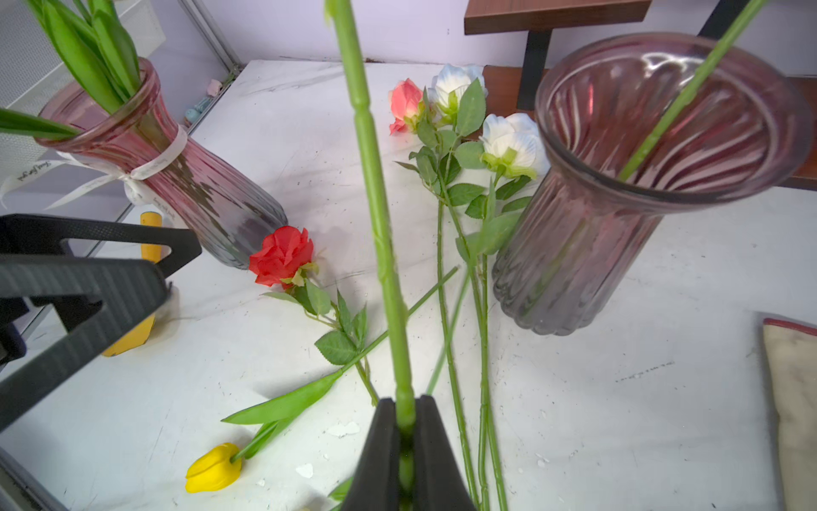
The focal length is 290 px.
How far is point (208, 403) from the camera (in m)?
0.322
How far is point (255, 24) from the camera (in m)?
0.587
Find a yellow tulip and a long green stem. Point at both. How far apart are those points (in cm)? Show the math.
Yellow tulip: at (211, 474), depth ≈ 26.4 cm
Long green stem: at (716, 55), depth ≈ 12.5 cm
Offset across the image ≈ 41.7 cm
Depth offset = 26.4 - 12.5 = 13.9 cm
Straight-line distance = √(offset across the image² + depth offset²) = √(41.7² + 13.9²) = 44.0 cm
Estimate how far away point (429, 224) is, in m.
0.372
